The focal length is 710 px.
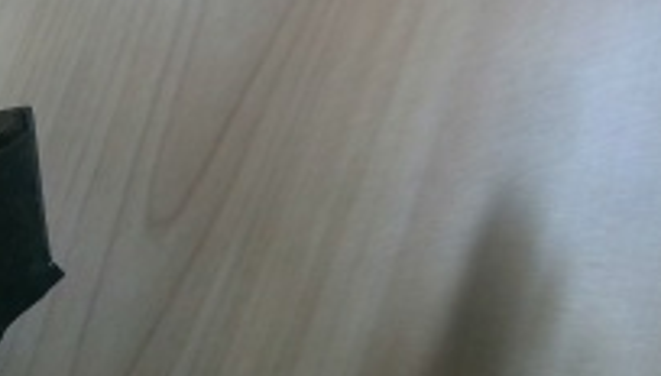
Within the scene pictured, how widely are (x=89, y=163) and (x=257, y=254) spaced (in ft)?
0.129

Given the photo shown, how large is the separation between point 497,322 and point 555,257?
0.055 feet

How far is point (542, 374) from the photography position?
0.447ft

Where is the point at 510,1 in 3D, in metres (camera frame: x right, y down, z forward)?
(0.037, -0.039, 0.145)

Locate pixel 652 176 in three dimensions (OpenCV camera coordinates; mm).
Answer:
(63, -2, 140)

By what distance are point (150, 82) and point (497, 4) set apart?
74 millimetres

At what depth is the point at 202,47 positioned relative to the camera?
0.145m

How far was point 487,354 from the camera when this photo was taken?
0.448ft

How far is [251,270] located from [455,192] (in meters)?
0.043

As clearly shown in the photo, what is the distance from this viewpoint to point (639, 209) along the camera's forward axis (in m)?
0.140

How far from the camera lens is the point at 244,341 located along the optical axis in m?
0.138

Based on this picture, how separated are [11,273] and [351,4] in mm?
89

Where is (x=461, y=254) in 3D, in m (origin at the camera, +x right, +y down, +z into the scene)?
(0.025, 0.013, 0.139)

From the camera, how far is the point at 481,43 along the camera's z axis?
14.4cm

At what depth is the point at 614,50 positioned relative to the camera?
0.143 metres

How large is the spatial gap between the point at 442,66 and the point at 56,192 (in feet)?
0.271

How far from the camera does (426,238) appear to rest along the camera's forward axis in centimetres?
14.0

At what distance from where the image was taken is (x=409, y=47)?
14.4cm
